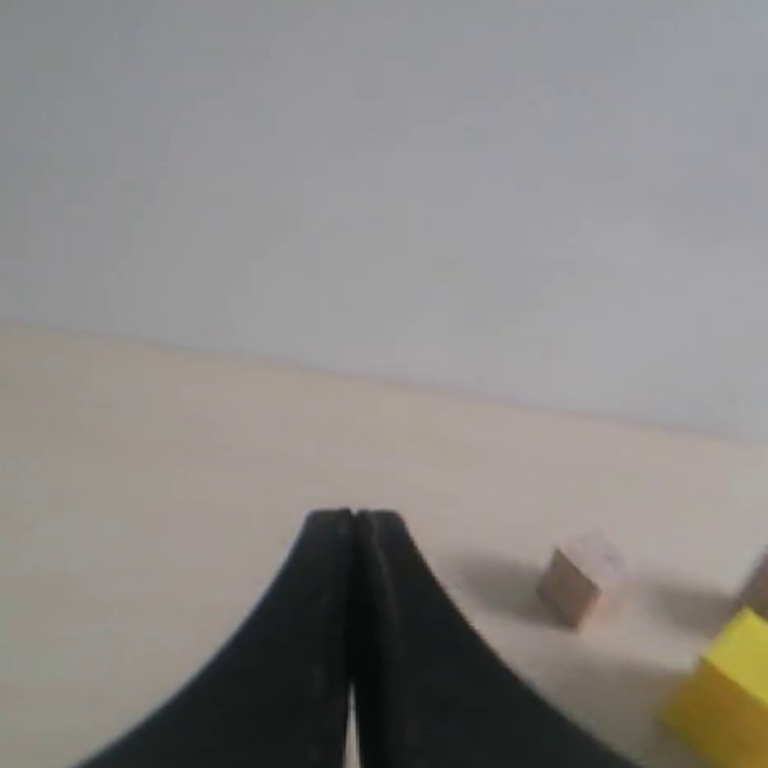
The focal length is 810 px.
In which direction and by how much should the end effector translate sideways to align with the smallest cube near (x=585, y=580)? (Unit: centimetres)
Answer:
14 centimetres right
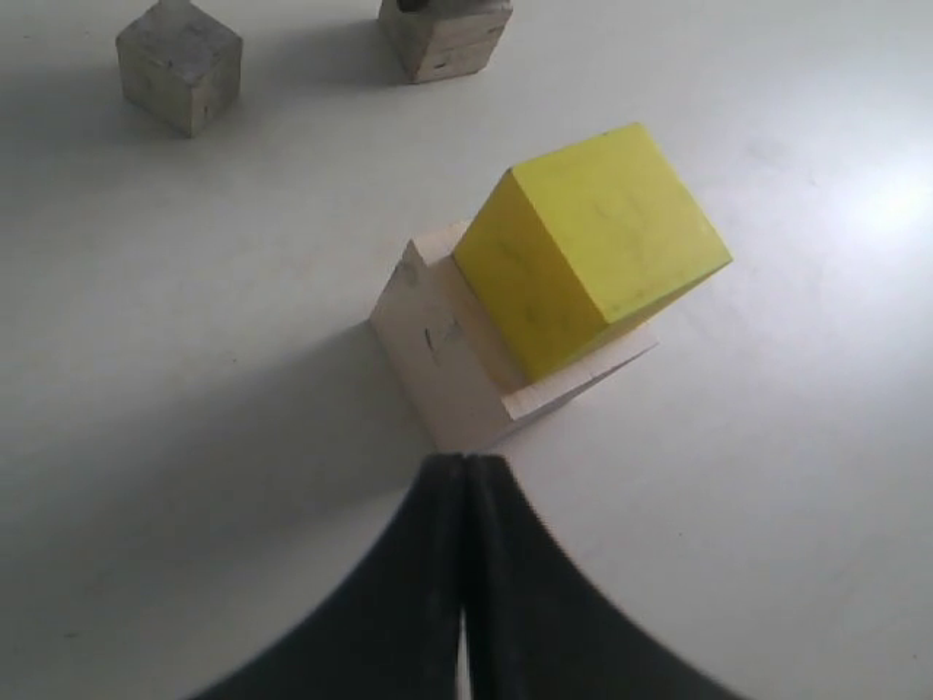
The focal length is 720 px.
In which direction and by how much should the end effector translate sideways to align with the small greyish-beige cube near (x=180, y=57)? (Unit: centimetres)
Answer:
13 centimetres left
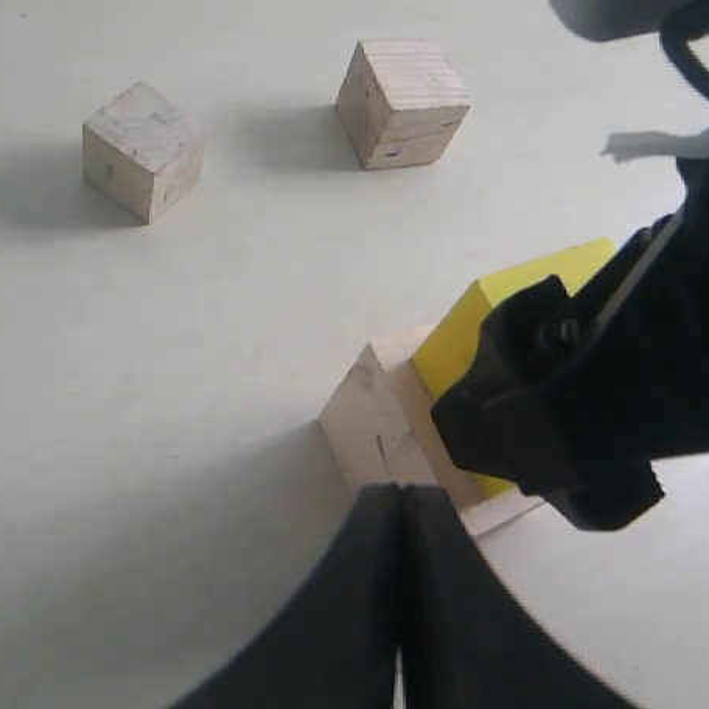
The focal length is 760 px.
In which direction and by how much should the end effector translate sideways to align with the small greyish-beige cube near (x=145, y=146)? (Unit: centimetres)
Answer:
12 centimetres left
